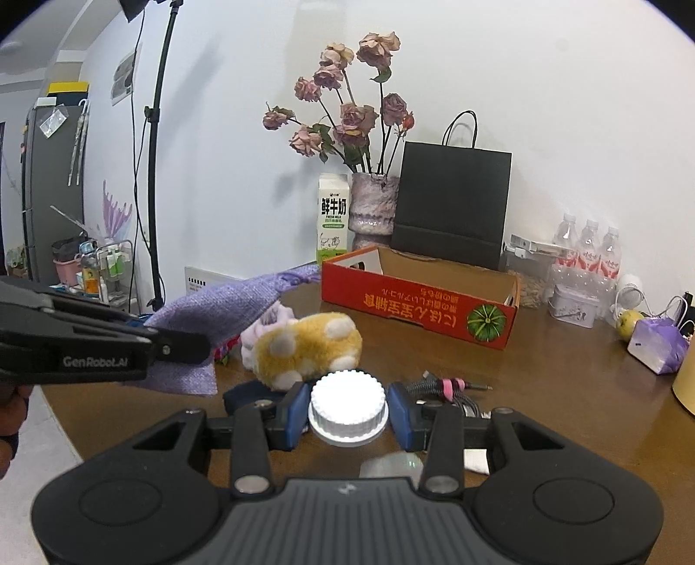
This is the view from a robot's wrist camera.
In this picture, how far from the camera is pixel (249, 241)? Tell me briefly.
About 43.2 inches from the camera.

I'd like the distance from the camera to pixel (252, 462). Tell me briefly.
It's 2.5 inches away.

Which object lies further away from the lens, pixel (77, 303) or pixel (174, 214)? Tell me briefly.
I'd go with pixel (174, 214).

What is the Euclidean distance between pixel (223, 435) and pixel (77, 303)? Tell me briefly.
About 5.7 inches, straight-line.

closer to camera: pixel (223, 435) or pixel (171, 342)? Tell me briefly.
pixel (223, 435)

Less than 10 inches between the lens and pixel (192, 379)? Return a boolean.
True

